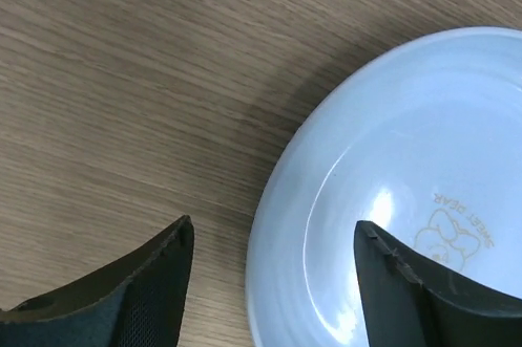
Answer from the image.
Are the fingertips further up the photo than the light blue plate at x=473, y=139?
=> no
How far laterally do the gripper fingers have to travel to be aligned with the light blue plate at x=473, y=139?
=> 9 centimetres right
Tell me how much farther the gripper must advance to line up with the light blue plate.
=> 6 centimetres
